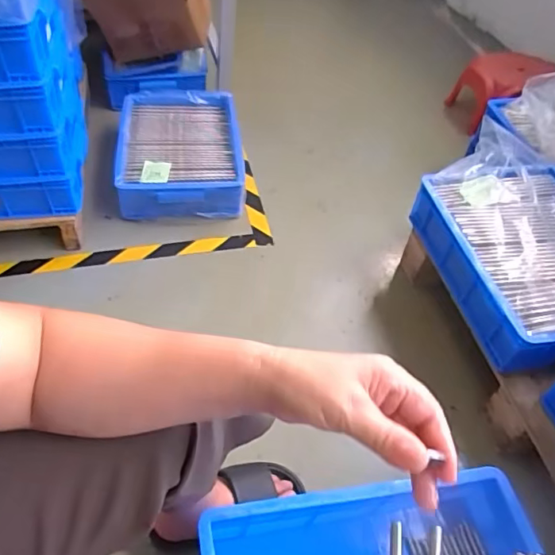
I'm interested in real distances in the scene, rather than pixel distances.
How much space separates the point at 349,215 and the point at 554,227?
0.45m

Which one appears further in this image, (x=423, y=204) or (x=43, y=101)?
(x=423, y=204)

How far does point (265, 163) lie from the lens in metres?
1.51

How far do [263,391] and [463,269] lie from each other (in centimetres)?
71.6

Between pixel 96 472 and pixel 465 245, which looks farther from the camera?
pixel 465 245

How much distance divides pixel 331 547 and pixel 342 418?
0.48 m

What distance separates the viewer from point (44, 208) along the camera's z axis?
3.550 ft

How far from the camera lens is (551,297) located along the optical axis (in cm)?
90.2

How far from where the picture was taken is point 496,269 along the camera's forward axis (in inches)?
37.50

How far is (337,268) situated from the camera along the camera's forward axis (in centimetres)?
126.0

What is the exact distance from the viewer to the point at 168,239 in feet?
3.99

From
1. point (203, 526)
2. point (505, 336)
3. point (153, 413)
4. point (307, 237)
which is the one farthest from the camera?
point (307, 237)

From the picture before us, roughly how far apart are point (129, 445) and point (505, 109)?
1.27 meters

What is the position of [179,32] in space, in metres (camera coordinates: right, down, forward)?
(-0.291, -0.718, 1.478)

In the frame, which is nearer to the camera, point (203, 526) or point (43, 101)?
point (203, 526)

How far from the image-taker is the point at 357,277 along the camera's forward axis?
1250 mm

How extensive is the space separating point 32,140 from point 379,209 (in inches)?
33.10

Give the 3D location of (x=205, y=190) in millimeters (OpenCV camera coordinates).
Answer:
(-180, -210, 1224)

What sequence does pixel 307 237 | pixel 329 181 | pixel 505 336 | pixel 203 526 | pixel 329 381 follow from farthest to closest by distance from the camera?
pixel 329 181 > pixel 307 237 > pixel 505 336 > pixel 203 526 > pixel 329 381

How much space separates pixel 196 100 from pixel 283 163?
31.8cm

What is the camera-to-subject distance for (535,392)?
0.90 m

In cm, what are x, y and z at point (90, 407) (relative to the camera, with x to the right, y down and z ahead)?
(-14.9, 10.4, 38.7)

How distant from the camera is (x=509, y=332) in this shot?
0.89 metres
